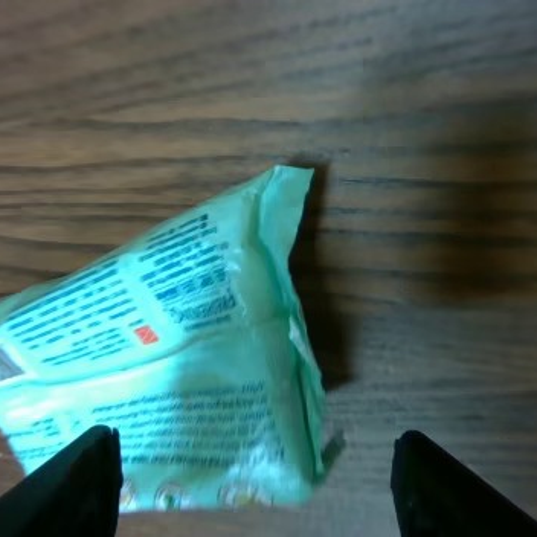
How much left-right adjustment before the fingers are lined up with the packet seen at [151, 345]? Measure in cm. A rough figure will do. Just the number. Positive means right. -3
